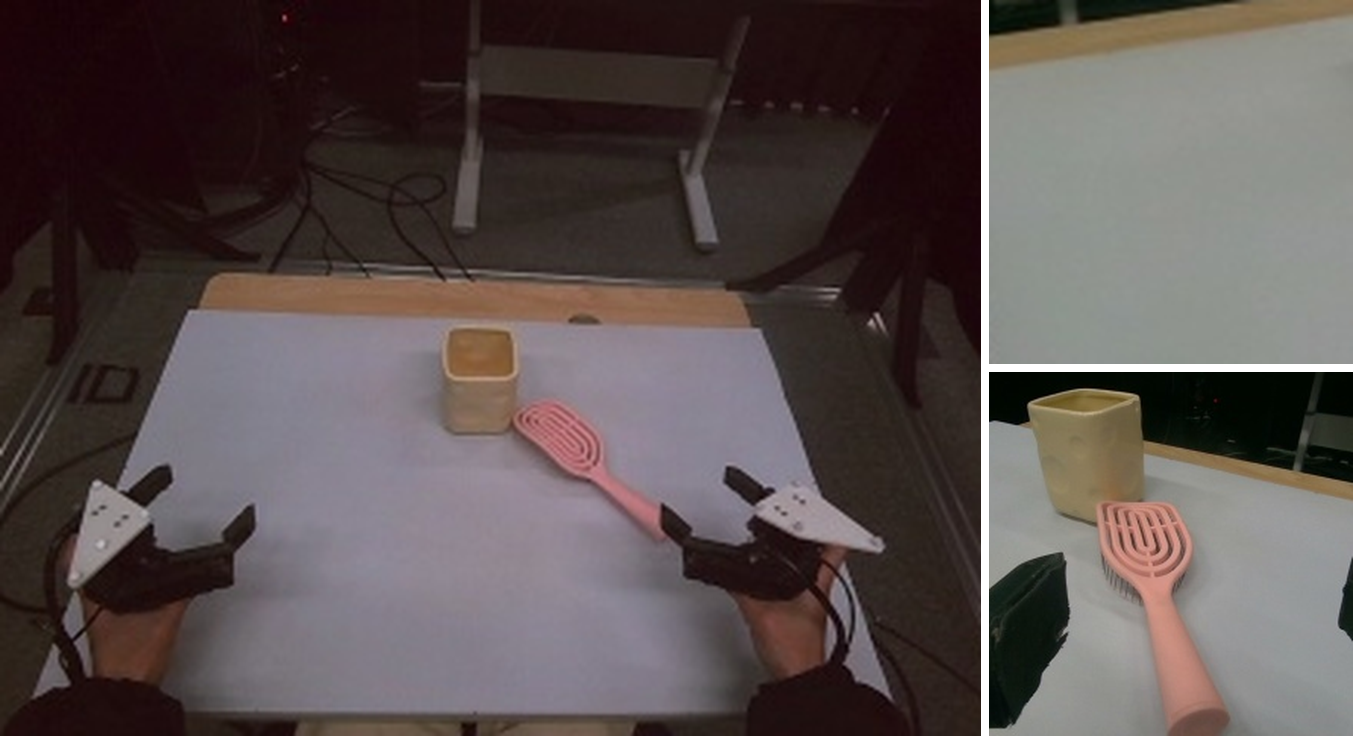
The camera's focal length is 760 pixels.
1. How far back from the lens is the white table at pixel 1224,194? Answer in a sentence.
The white table at pixel 1224,194 sits about 317 millimetres away.
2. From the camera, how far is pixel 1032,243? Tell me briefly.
297 millimetres, roughly.
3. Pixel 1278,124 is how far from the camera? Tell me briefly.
Approximately 363 millimetres.
